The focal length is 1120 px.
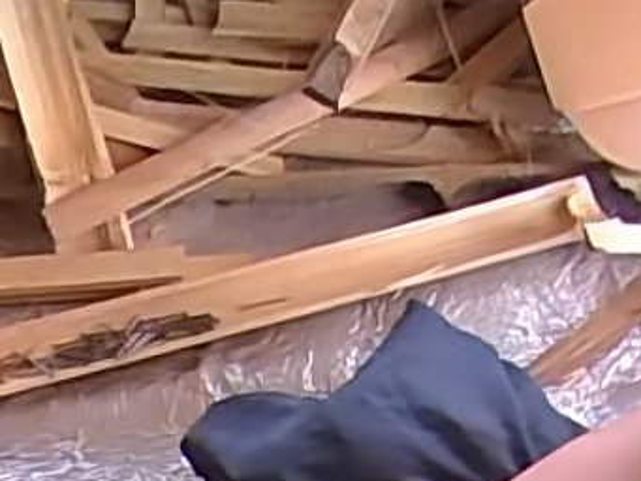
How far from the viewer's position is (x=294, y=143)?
85.7cm

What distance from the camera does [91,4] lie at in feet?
3.203

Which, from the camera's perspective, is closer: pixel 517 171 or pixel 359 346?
pixel 359 346

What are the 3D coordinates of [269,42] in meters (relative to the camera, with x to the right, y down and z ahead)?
(-0.042, -0.162, 0.923)

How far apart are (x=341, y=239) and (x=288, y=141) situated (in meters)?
0.114

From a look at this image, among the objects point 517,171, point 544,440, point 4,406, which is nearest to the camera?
point 544,440

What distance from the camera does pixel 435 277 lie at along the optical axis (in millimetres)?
758

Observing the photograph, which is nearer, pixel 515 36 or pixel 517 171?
pixel 517 171

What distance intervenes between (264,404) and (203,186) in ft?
0.979

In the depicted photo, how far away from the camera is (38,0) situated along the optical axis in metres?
0.824

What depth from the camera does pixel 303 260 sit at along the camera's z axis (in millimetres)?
764

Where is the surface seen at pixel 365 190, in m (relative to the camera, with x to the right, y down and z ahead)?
(0.033, -0.036, 0.832)

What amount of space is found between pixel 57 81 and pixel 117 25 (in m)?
0.199

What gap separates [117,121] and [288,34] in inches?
6.57

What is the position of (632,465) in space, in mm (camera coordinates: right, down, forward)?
(120, 87, 435)

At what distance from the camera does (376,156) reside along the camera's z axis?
2.818ft

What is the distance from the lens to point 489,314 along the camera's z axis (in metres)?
0.745

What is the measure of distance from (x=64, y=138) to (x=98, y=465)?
0.250 m

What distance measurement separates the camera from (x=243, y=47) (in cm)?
92.1

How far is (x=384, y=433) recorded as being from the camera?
1.669ft

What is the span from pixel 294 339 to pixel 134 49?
12.89 inches

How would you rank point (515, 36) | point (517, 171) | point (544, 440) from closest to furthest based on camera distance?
point (544, 440), point (517, 171), point (515, 36)

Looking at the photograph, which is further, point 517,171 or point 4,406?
point 517,171
